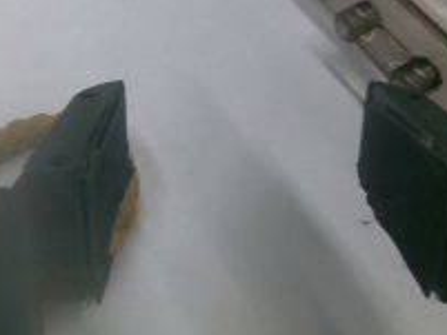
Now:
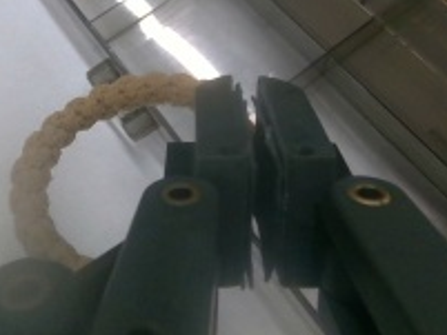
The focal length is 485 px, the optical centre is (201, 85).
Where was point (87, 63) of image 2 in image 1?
[307, 14]
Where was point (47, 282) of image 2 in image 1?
on the gripper
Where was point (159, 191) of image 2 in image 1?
on the gripper
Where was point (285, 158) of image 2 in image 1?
on the gripper
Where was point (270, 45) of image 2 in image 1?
out of view
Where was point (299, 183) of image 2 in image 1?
on the gripper
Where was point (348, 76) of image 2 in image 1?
out of view
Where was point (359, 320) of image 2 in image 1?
on the gripper
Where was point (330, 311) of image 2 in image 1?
on the gripper
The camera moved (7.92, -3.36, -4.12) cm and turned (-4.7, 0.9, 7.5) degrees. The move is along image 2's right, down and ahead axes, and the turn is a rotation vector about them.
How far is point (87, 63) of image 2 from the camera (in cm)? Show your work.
Match in image 1: (307, 14)
Lens distortion: small
Without the rotation = (307, 14) rotated by (4.7, -0.9, -7.5) degrees = (288, -40)
Parallax in x = 288 - 87 = 201 px
Pixels from centre = 288 - 201 = 87 px
Depth = (focal length × move right - pixels from centre × move ahead) / parallax = (485 × 7.92 - 87 × (-4.12)) / 201 = (3841.2 - (-358.44)) / 201 = 4199.64 / 201 = 20.9 cm
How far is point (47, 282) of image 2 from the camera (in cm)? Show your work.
Match in image 1: it moves with the camera, so can't triangulate
Depth by eye ≈ 5.7 cm
